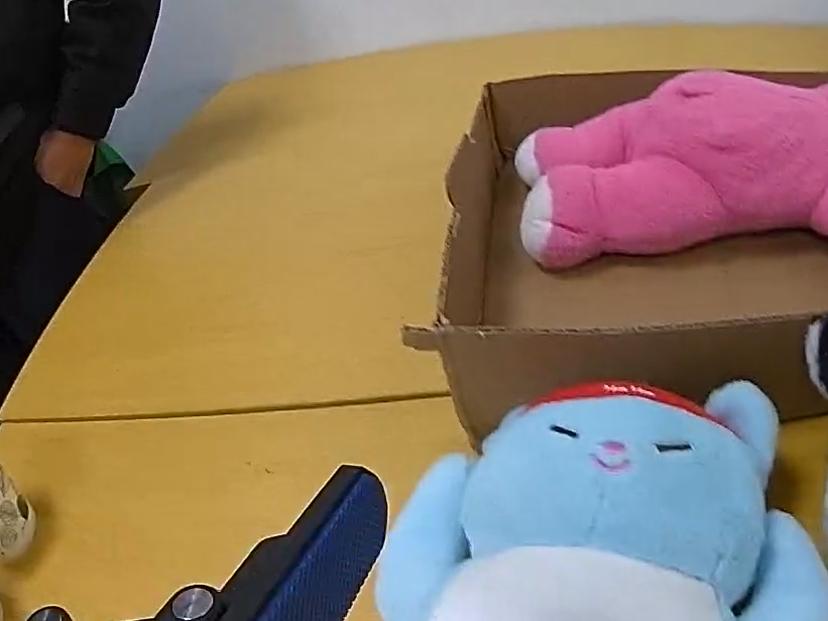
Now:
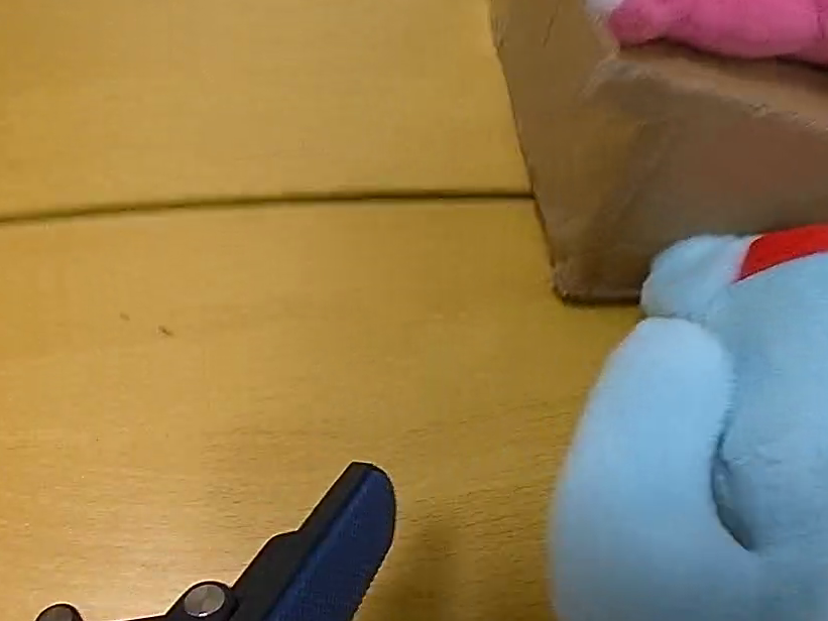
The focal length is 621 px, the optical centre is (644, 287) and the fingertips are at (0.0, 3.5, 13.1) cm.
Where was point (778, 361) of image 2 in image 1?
[472, 475]
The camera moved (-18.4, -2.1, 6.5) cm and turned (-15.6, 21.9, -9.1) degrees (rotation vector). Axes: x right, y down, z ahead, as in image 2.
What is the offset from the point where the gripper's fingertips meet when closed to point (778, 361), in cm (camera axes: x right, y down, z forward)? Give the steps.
In image 1: (472, 475)
Lens distortion: small
With the camera's turn undone = (472, 475) rotated by (15.6, -21.9, 9.1) degrees = (164, 264)
Parallax in x = 164 − 778 = -614 px
Pixels from centre = 164 − 644 = -480 px
Depth = (focal length × move right − pixels from centre × move ahead) / parallax = (621 × (-18.4) − (-480) × 6.5) / (-614) = (-11426.4 − (-3120)) / (-614) = -8306.4 / (-614) = 13.5 cm
Right of the camera = (x − centre x) × depth / focal length = (778 − 644) × 13.5 / 621 = 2.9 cm
Down from the camera = (y − centre y) × depth / focal length = (361 − 287) × 13.5 / 621 = 1.6 cm
From the fingertips = (right, down, depth) − fingertips = (2.9, 1.6, 13.5) − (0.0, 3.5, 13.1) = (2.9, -1.9, 0.4) cm
Between the fingers? maybe
